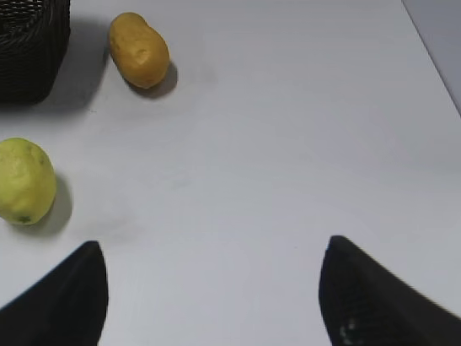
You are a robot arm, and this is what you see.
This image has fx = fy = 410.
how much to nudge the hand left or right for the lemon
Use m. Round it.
About 0.17 m left.
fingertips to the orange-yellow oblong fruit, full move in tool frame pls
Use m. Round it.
About 0.08 m left, 0.02 m up and 0.40 m forward.
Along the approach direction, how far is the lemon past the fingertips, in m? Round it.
0.24 m ahead.
